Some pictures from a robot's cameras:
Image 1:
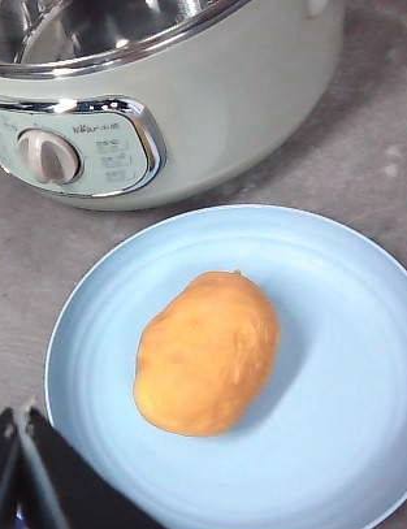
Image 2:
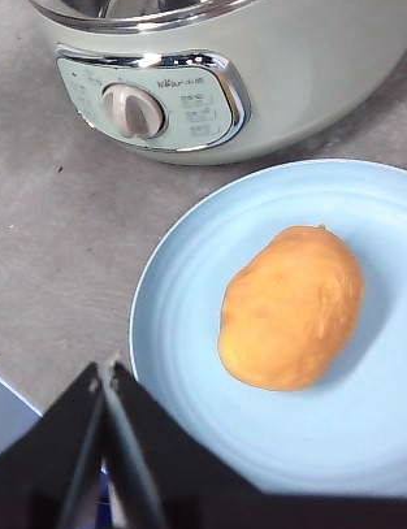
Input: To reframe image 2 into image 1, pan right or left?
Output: right
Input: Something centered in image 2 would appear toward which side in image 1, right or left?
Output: left
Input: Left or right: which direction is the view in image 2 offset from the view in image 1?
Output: left
